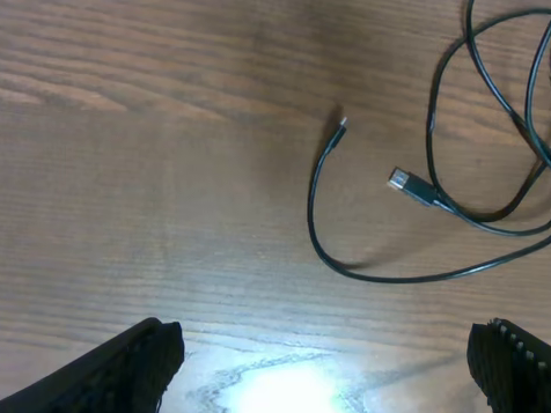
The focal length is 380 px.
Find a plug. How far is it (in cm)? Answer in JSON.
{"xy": [410, 184], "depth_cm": 31.2}
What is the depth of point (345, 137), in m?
0.310
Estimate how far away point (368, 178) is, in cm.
31.0
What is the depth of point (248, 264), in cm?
29.3
